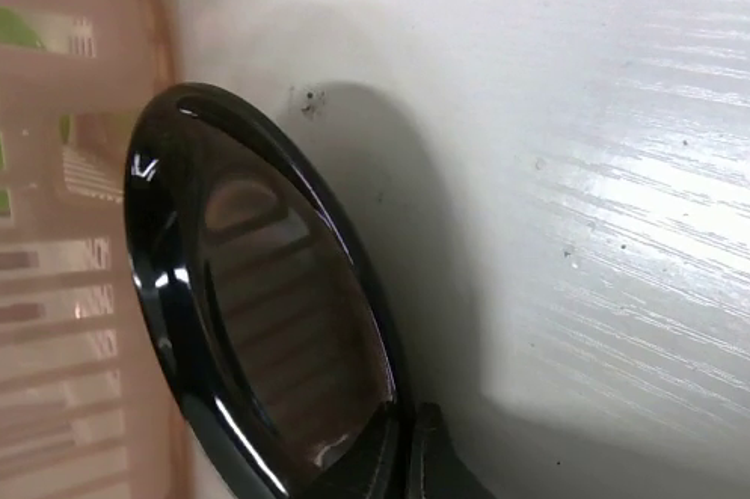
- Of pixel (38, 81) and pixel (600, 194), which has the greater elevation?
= pixel (38, 81)
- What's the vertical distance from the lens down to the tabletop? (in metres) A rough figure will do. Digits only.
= 0.09
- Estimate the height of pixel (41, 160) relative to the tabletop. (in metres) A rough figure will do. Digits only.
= 0.06
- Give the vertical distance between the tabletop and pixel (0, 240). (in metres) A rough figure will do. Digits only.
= 0.07
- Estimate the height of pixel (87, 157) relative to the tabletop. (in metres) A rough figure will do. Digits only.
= 0.04
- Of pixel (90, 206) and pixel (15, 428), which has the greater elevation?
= pixel (15, 428)
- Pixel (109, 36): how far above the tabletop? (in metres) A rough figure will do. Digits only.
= 0.03
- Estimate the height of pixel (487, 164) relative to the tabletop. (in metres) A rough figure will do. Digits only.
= 0.00
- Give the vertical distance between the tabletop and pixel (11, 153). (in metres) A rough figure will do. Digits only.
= 0.07
